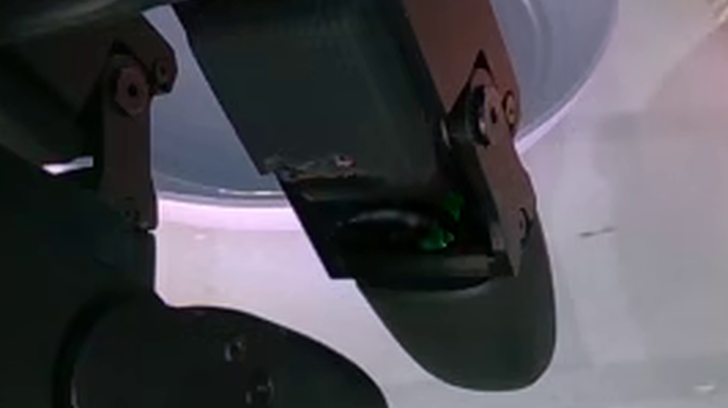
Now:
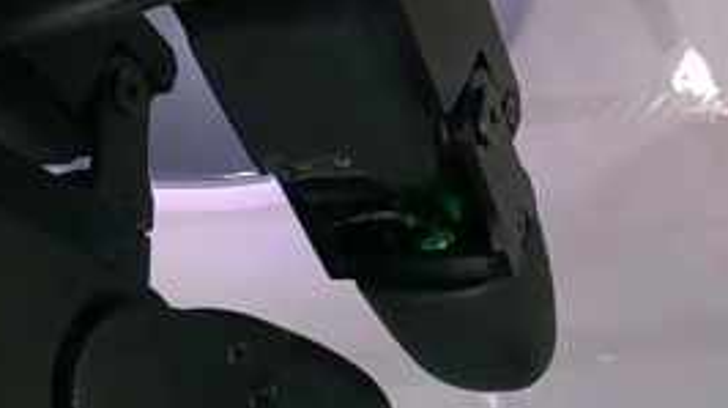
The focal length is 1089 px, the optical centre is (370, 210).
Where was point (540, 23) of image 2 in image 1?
[621, 34]
